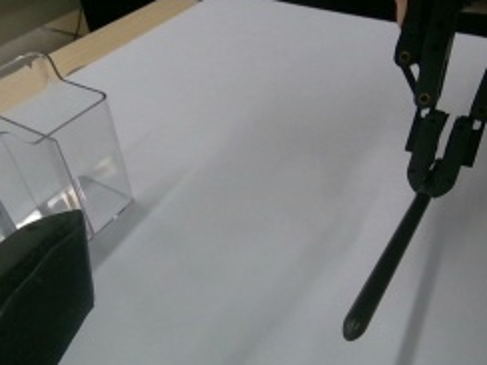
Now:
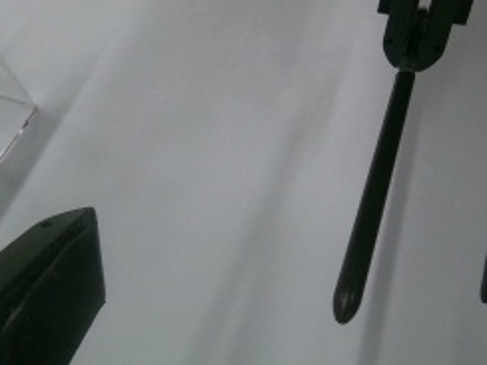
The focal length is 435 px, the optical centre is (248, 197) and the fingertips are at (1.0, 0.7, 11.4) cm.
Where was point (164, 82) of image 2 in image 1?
[233, 196]
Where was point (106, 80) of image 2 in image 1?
[190, 188]
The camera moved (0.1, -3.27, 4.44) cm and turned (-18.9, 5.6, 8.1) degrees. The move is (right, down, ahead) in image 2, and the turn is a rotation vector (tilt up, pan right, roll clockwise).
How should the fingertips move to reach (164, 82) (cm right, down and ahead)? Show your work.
Same point in image 1: (233, 196)
Lens distortion: small
Without the rotation = (233, 196) rotated by (18.9, -5.6, -8.1) degrees = (177, 52)
Disparity in y = 52 - 82 = -30 px
Pixels from centre = 52 - 197 = -145 px
Depth = (focal length * move down - pixels from centre * move ahead) / disparity = (435 * (-3.27) - (-145) * 4.44) / (-30) = (-1422.45 - (-643.8)) / (-30) = -778.65 / (-30) = 26.0 cm
Right of the camera = (x - centre x) * depth / focal length = (164 - 248) * 26.0 / 435 = -5.0 cm
Down from the camera = (y - centre y) * depth / focal length = (82 - 197) * 26.0 / 435 = -6.9 cm
From the fingertips = (right, down, depth) - fingertips = (-5.0, -6.9, 26.0) - (1.0, 0.7, 11.4) = (-6.0, -7.6, 14.6) cm
Between the fingers? no
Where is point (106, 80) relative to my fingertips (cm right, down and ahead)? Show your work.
Same point in image 1: (190, 188)
Lens distortion: small
Without the rotation = (190, 188) rotated by (18.9, -5.6, -8.1) degrees = (129, 49)
Disparity in y = 49 - 80 = -31 px
Pixels from centre = 49 - 197 = -148 px
Depth = (focal length * move down - pixels from centre * move ahead) / disparity = (435 * (-3.27) - (-148) * 4.44) / (-31) = (-1422.45 - (-657.12)) / (-31) = -765.33 / (-31) = 24.7 cm
Right of the camera = (x - centre x) * depth / focal length = (106 - 248) * 24.7 / 435 = -8.1 cm
Down from the camera = (y - centre y) * depth / focal length = (80 - 197) * 24.7 / 435 = -6.6 cm
From the fingertips = (right, down, depth) - fingertips = (-8.1, -6.6, 24.7) - (1.0, 0.7, 11.4) = (-9.1, -7.3, 13.3) cm
Between the fingers? no
